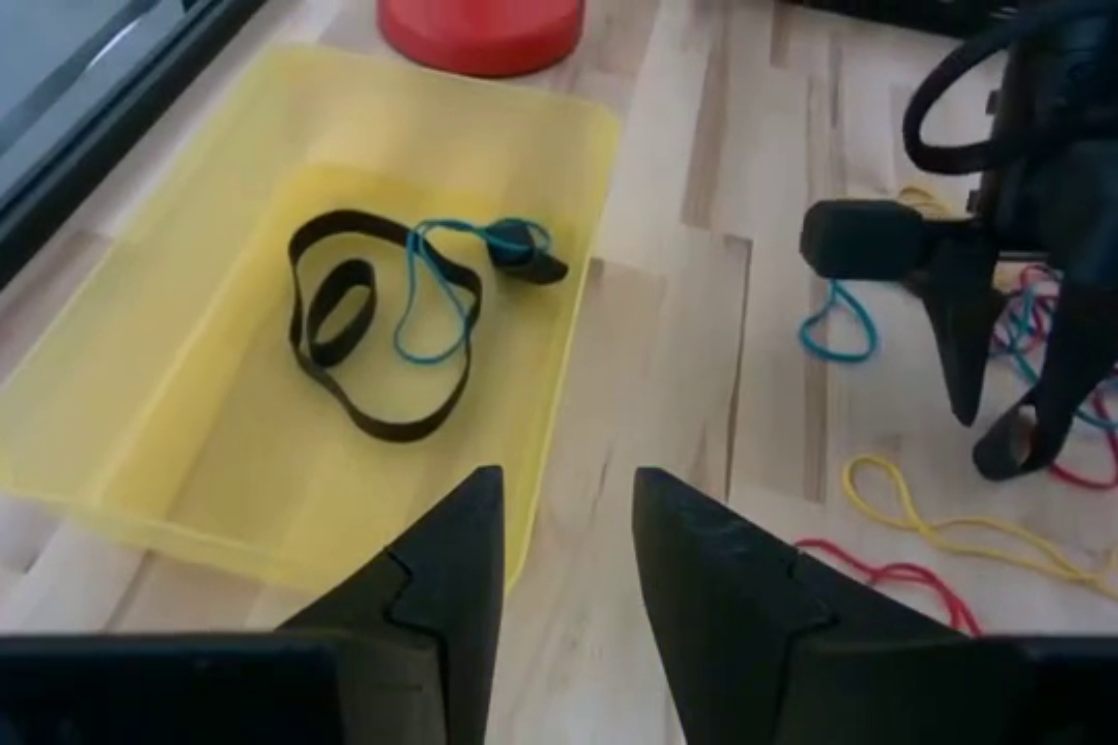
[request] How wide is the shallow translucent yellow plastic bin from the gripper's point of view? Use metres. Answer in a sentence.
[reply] It measures about 0.202 metres.
